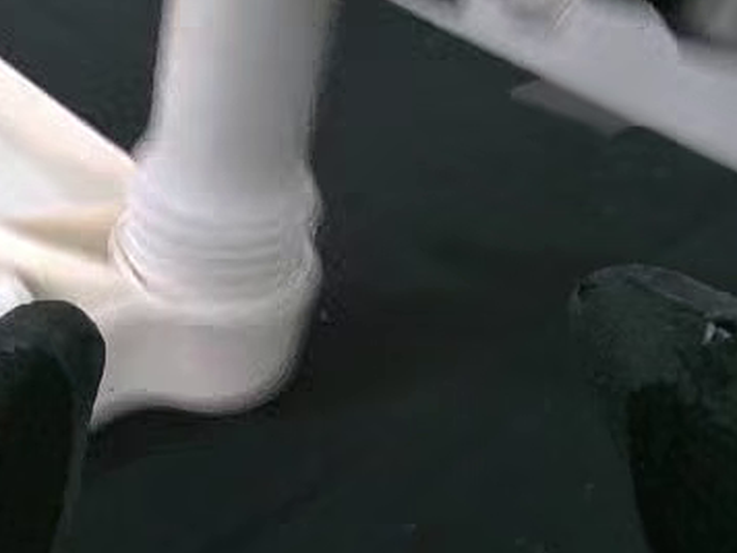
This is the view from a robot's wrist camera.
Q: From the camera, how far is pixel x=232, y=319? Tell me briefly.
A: Close to 0.211 meters.
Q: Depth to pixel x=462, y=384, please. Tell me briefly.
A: The depth is 0.258 meters.
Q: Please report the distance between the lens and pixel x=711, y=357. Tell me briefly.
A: It's about 0.078 meters away.
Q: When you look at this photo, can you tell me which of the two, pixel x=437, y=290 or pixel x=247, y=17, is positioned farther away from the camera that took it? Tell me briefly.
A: I'd go with pixel x=437, y=290.
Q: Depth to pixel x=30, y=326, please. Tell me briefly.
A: It's roughly 0.085 meters from the lens.
